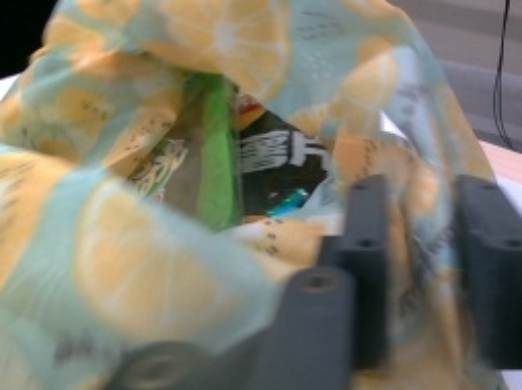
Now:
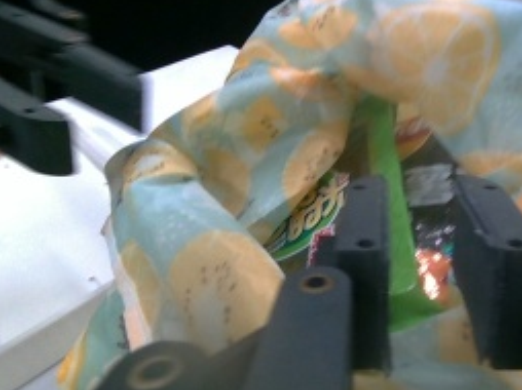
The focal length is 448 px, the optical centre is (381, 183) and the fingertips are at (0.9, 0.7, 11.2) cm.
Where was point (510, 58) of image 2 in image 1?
[297, 8]
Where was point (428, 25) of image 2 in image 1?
out of view
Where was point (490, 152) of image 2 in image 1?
[314, 108]
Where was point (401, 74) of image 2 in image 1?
[198, 44]
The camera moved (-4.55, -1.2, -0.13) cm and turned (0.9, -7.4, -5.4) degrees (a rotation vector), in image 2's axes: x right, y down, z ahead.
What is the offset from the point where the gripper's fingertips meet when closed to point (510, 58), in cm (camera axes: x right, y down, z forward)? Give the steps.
Match in image 1: (297, 8)
Lens distortion: small
Without the rotation = (297, 8) rotated by (-0.9, 7.4, 5.4) degrees = (372, 14)
Parallax in x = 372 - 510 = -138 px
Pixels from centre = 372 - 381 = -9 px
Depth = (focal length · move right - pixels from centre · move ahead) / parallax = (448 · (-4.55) - (-9) · (-0.13)) / (-138) = (-2038.4 - 1.17) / (-138) = -2039.57 / (-138) = 14.8 cm
Right of the camera = (x - centre x) · depth / focal length = (510 - 381) · 14.8 / 448 = 4.3 cm
Down from the camera = (y - centre y) · depth / focal length = (58 - 183) · 14.8 / 448 = -4.1 cm
Offset = (right, down, depth) - fingertips = (4.3, -4.1, 14.8) - (0.9, 0.7, 11.2) = (3.4, -4.8, 3.6) cm
Between the fingers? no
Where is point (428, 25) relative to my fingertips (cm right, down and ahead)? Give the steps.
Match in image 1: out of view, so can't triangulate
Depth ≈ 16.0 cm
Right of the camera = (x - centre x) · depth / focal length = (428 - 381) · 16.0 / 448 = 1.7 cm
Down from the camera = (y - centre y) · depth / focal length = (25 - 183) · 16.0 / 448 = -5.6 cm
Offset = (right, down, depth) - fingertips = (1.7, -5.6, 16.0) - (0.9, 0.7, 11.2) = (0.8, -6.3, 4.8) cm
Between the fingers? no
